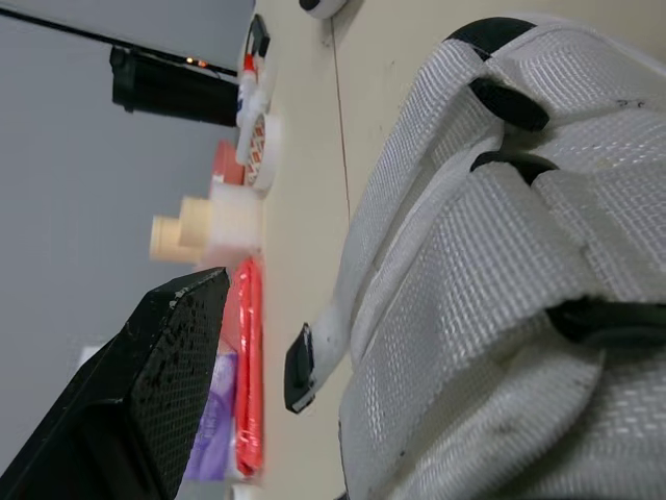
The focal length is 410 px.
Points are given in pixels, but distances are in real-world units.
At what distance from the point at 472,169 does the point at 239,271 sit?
0.455 m

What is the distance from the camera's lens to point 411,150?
0.260ft

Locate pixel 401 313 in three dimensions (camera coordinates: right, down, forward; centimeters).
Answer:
(1.1, 1.1, 6.9)

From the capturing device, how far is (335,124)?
0.324 metres

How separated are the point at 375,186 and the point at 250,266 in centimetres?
41.0

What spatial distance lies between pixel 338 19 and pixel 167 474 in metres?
0.354

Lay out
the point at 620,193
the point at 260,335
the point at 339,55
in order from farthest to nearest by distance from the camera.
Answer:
1. the point at 260,335
2. the point at 339,55
3. the point at 620,193

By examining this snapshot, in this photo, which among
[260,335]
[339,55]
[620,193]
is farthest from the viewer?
[260,335]

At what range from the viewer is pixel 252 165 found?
52.7cm

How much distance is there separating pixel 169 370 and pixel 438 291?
0.046m

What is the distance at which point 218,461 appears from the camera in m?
0.408

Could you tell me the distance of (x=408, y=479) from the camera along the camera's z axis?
2.50 inches

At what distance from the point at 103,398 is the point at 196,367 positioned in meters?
0.022

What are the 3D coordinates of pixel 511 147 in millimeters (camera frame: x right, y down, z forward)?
(32, -19, 73)

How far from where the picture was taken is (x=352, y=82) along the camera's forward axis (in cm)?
30.1

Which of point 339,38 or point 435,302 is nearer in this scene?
point 435,302

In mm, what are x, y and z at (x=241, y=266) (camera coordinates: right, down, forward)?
(-114, 19, 503)

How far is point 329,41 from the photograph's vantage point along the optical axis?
0.352m

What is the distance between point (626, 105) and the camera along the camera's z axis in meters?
0.069

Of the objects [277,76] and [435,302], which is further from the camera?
[277,76]

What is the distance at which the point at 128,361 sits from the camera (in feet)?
0.206

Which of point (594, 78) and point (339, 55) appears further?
point (339, 55)

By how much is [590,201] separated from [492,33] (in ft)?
0.149
